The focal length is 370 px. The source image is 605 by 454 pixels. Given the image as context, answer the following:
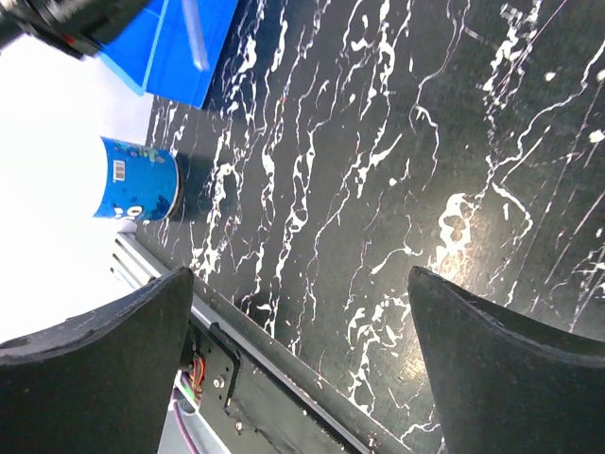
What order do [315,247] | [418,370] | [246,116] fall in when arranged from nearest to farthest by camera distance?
[418,370], [315,247], [246,116]

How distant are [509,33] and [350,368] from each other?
28.9 cm

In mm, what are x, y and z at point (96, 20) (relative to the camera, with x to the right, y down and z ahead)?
(-115, -116, 201)

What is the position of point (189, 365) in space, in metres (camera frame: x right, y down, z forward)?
(-0.152, 0.175, 0.479)

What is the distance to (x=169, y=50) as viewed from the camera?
43.3cm

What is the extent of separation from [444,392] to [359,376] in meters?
0.227

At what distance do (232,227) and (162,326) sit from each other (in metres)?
0.342

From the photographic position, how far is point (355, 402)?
1.071 ft

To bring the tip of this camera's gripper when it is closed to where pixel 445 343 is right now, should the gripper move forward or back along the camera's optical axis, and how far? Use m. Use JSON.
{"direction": "back", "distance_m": 0.038}

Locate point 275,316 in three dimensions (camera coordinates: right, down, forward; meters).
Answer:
(-0.033, 0.092, 0.398)

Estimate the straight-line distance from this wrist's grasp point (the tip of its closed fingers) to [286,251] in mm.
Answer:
241

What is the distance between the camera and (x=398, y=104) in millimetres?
305

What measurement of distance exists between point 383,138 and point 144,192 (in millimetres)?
346

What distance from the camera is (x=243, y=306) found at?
0.435 meters

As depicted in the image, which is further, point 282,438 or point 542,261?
point 282,438

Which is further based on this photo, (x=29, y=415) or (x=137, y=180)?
(x=137, y=180)

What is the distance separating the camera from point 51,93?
0.547 m

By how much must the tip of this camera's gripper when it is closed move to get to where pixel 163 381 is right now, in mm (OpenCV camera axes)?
(-44, 29, -32)

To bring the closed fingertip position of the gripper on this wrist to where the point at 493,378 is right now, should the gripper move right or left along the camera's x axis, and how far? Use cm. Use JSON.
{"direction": "right", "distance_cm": 4.4}

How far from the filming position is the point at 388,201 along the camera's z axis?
31.0 centimetres

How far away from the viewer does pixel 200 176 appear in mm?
504

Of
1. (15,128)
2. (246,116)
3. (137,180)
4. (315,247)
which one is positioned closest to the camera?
(315,247)

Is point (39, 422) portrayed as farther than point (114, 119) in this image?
No

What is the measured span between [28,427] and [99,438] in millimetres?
23

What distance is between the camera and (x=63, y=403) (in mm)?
69

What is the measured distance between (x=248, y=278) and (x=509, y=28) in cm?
33.6

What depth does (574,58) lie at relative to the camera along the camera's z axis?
22.5cm
